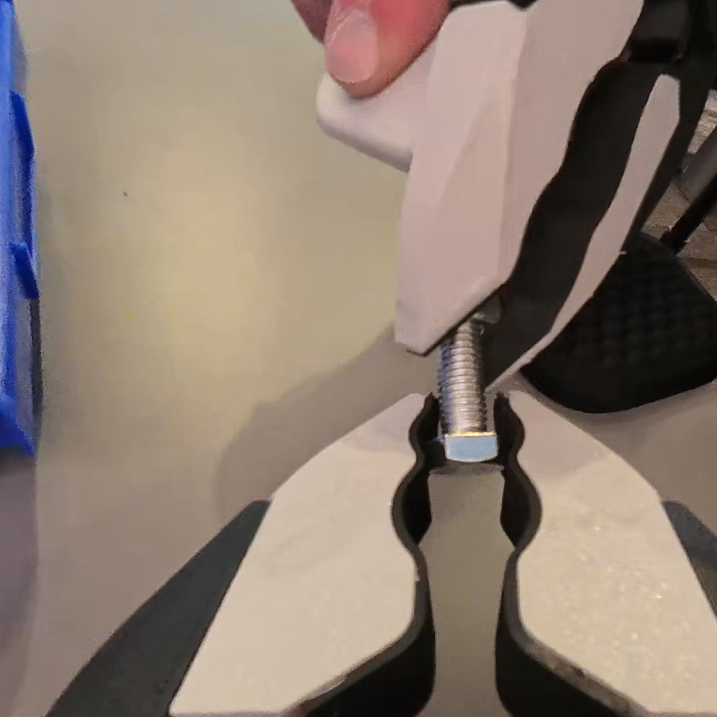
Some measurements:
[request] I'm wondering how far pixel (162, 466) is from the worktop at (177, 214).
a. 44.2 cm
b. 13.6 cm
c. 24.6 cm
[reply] b.
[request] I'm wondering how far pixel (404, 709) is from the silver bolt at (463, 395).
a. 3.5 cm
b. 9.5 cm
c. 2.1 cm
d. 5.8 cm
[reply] d.
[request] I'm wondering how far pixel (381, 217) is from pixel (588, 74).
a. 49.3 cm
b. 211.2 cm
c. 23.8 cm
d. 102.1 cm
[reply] c.
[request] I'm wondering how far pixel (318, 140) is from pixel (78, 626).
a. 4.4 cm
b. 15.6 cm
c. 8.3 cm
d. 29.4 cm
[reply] d.
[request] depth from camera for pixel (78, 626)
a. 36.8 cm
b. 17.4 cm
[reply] b.
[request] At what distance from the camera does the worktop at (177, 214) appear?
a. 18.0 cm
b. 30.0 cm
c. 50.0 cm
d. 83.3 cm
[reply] b.
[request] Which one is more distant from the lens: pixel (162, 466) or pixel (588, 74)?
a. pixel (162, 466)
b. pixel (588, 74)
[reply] a.
